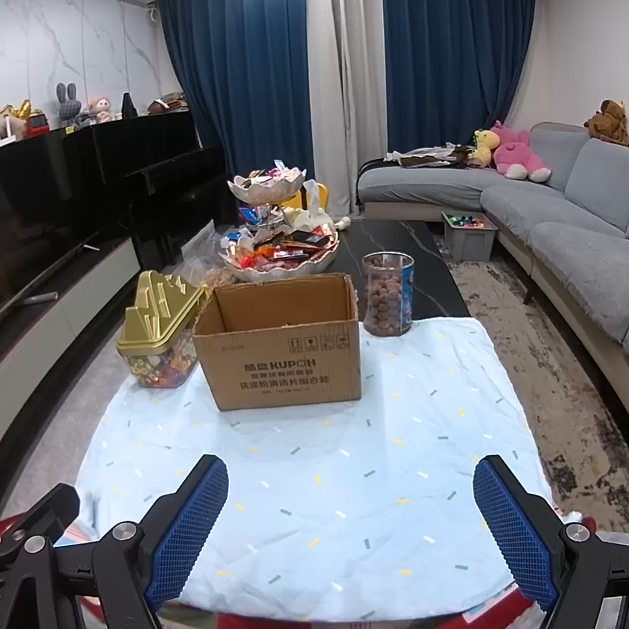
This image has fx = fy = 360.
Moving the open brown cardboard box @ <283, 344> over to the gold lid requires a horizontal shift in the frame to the left.
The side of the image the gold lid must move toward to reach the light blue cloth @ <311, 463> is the right.
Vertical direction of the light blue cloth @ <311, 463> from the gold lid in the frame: down
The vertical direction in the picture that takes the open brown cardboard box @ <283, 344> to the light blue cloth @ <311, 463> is down.
